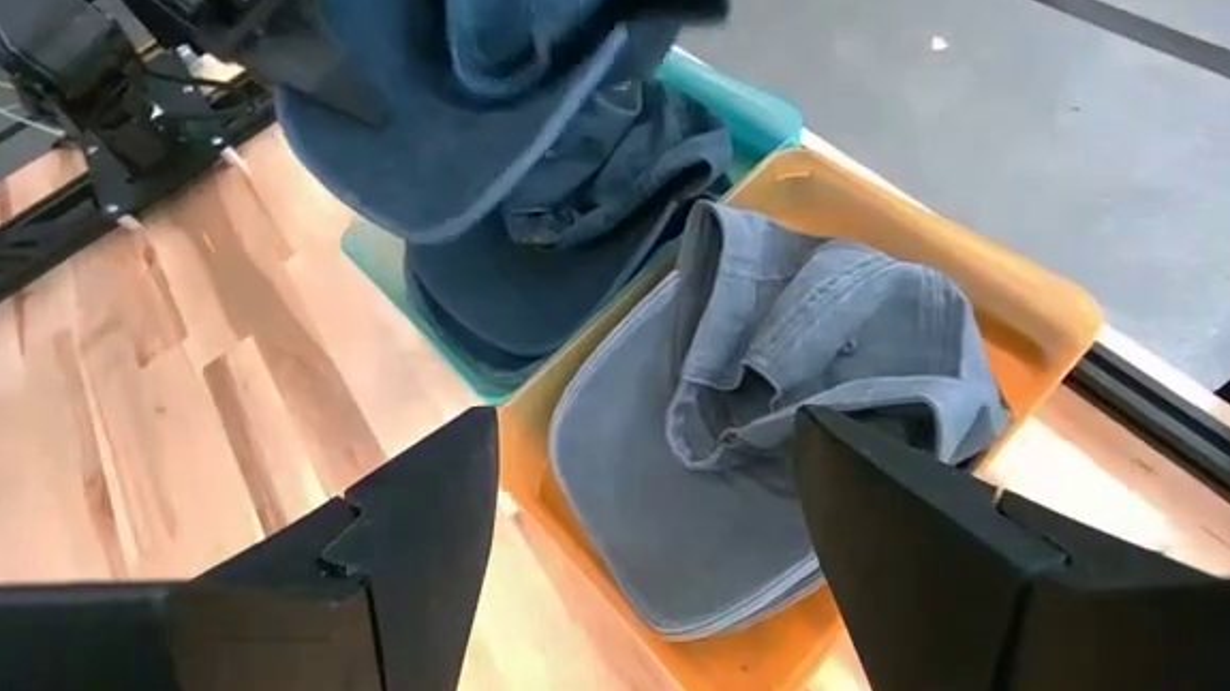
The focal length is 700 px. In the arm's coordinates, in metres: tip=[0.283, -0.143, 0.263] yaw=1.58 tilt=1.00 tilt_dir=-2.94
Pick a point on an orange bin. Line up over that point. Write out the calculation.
Orange bin: at (1042, 324)
Going straight down, the gripper lands at: (773, 672)
Offset right in the image ~ 0.148 m
Offset up in the image ~ 0.139 m
Image right, in the arm's axes = (cos(yaw), sin(yaw)) = (cos(1.58), sin(1.58)) = (-0.009, 1.000)
Image up, in the arm's axes = (-sin(yaw), cos(yaw)) = (-1.000, -0.009)
Move = offset right * image right + offset up * image up = 0.148 * (-0.009, 1.000) + 0.139 * (-1.000, -0.009) = (-0.140, 0.147) m
Goal = tip + move = (0.283, -0.143) + (-0.140, 0.147) = (0.143, 0.004) m
Length of the move = sqrt((-0.140)**2 + 0.147**2) = 0.203 m
Lined up before the move (within 0.02 m)? 0.203 >= 0.02, so no
